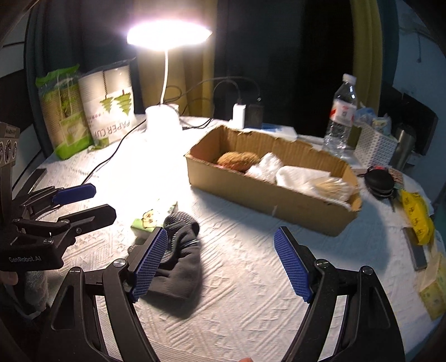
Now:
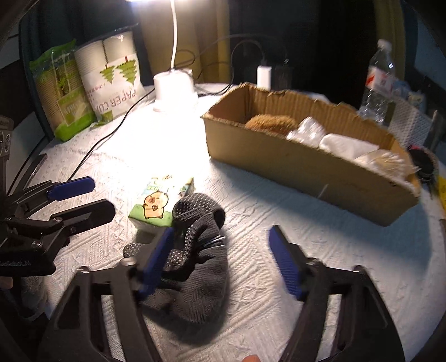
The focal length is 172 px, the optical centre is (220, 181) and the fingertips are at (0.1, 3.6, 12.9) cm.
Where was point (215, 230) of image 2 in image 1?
[192, 236]
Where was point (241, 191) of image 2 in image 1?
[212, 211]
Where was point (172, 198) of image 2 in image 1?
[162, 215]
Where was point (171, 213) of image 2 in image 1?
[162, 225]
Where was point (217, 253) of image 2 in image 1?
[194, 250]
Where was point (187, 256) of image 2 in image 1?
[173, 252]
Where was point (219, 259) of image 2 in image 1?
[195, 254]
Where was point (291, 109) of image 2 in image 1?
[257, 145]
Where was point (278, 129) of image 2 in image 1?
[242, 164]
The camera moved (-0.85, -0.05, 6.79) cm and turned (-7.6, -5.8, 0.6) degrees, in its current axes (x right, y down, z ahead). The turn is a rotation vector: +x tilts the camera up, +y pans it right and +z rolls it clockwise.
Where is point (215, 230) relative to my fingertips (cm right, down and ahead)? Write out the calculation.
Match in image 1: (192, 236)
Lens distortion: too large to triangulate
Estimated depth: about 12.7 cm
Right of the camera = (x - centre x) * depth / focal length = (215 - 220) * 12.7 / 172 = -0.4 cm
Down from the camera = (y - centre y) * depth / focal length = (230 - 181) * 12.7 / 172 = 3.6 cm
From the fingertips = (right, down, depth) - fingertips = (-0.4, 3.6, 12.7) - (0.1, 3.6, 12.9) = (-0.5, 0.0, -0.2) cm
Between the fingers? yes
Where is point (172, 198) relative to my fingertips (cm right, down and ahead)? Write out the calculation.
Match in image 1: (162, 215)
Lens distortion: too large to triangulate
Estimated depth: about 15.0 cm
Right of the camera: about -4.4 cm
Down from the camera: about 1.5 cm
From the fingertips = (right, down, depth) - fingertips = (-4.4, 1.5, 15.0) - (0.1, 3.6, 12.9) = (-4.5, -2.1, 2.1) cm
Between the fingers? no
